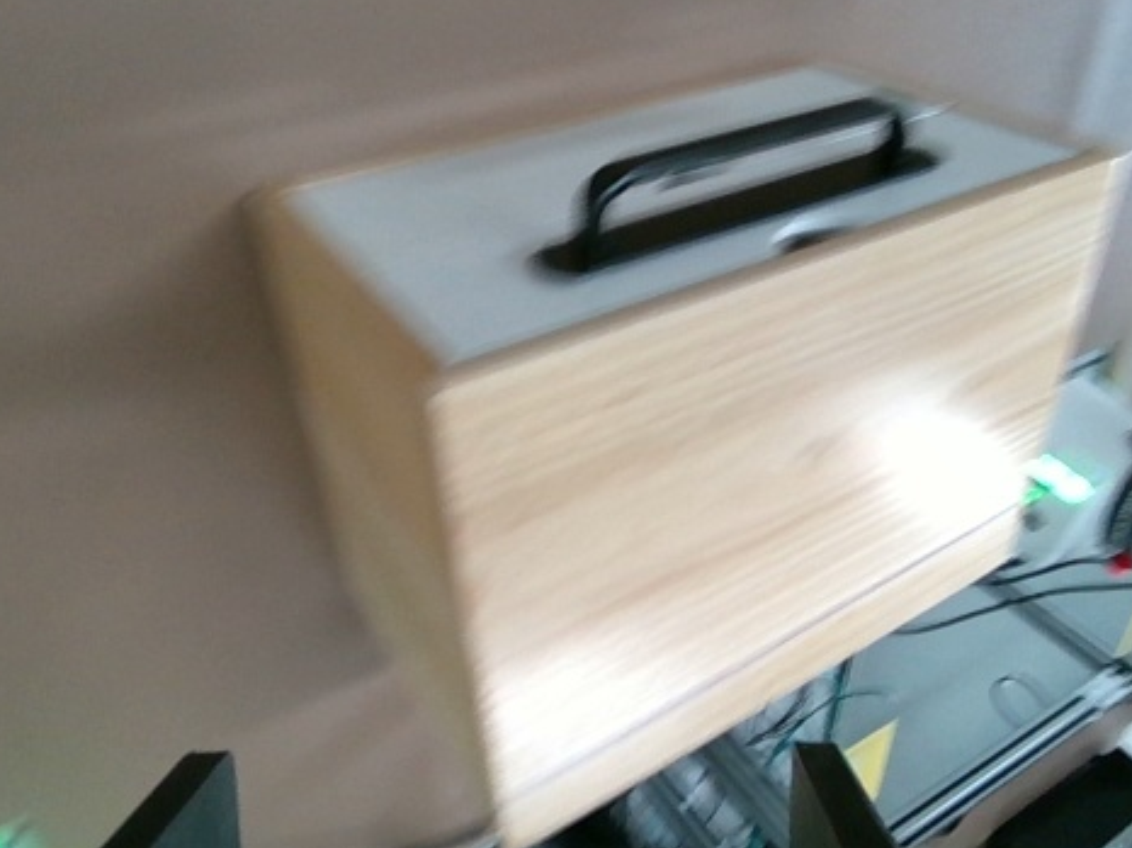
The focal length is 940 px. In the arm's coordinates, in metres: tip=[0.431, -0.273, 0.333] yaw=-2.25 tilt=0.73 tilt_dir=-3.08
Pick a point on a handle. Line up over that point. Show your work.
Handle: pixel (742, 181)
Spot straight below the gripper: (140, 182)
Offset right in the picture ≈ 0.217 m
Offset up in the picture ≈ -0.003 m
Picture right, in the arm's axes = (cos(yaw), sin(yaw)) = (cos(-2.25), sin(-2.25)) = (-0.628, -0.778)
Picture up, in the arm's axes = (-sin(yaw), cos(yaw)) = (0.778, -0.628)
Move = offset right × picture right + offset up × picture up = 0.217 × (-0.628, -0.778) + (-0.003) × (0.778, -0.628) = (-0.139, -0.167) m
New position = tip + move = (0.431, -0.273) + (-0.139, -0.167) = (0.292, -0.440) m
Length of the move = √((-0.139)² + (-0.167)²) = 0.217 m
Lined up to begin with (within 0.02 m)? 0.217 ≥ 0.02, so no
